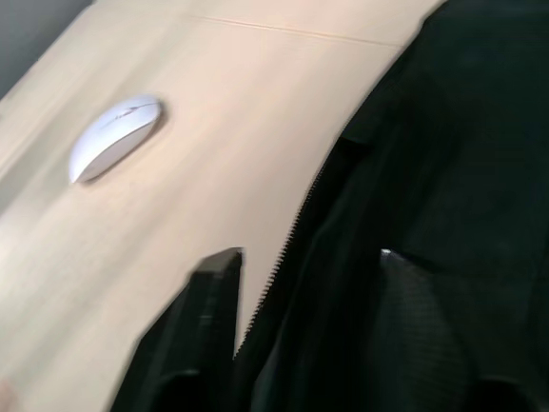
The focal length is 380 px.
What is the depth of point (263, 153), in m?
0.25
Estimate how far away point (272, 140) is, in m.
0.25
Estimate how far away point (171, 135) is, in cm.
30.9
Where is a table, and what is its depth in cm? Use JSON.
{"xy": [215, 113], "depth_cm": 29.5}
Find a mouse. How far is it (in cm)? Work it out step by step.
Location: (116, 139)
Edges: (69, 171), (158, 99)
Apparent size = √((158 − 69)² + (171 − 99)²) = 114 px
Real size ≈ 10.7 cm
Depth = focal length × real size ÷ apparent size = 380 × 10.7 ÷ 114 = 35.7 cm
